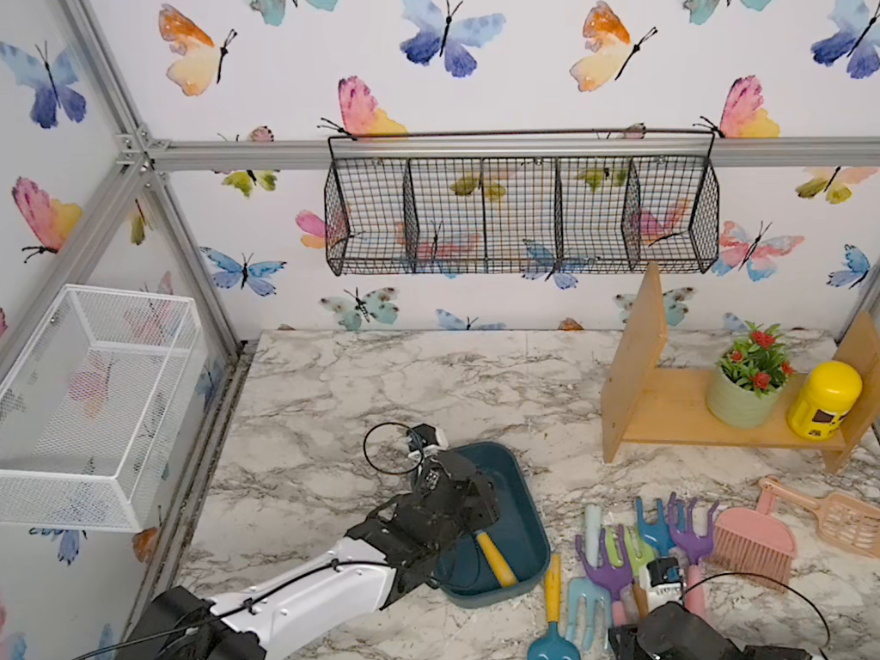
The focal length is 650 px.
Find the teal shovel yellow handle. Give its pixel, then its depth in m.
(505, 577), 0.911 m
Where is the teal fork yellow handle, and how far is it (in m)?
(554, 652), 0.852 m
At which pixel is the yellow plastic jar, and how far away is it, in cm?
(834, 388), 92.3 cm
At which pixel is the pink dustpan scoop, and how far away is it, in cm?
(868, 530), 98.2 cm
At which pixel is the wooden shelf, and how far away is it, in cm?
(644, 403), 104.7 cm
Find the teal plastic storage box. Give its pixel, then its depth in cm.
(521, 534), 96.6 cm
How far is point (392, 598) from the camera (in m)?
0.631
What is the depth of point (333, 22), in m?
0.841
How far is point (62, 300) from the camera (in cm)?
73.2
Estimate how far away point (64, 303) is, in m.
0.739
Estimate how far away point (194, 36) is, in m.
0.851
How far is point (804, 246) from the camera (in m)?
1.114
